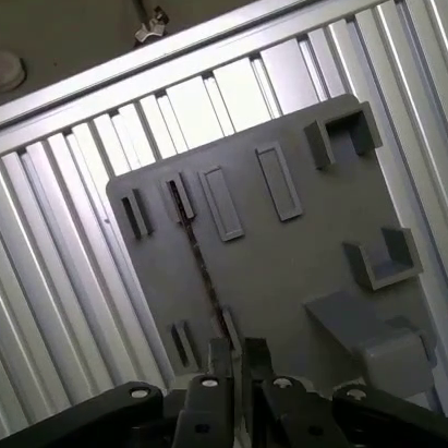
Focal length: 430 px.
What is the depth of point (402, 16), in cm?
33.3
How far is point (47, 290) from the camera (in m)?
0.349
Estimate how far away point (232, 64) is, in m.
0.333
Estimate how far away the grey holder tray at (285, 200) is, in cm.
31.9
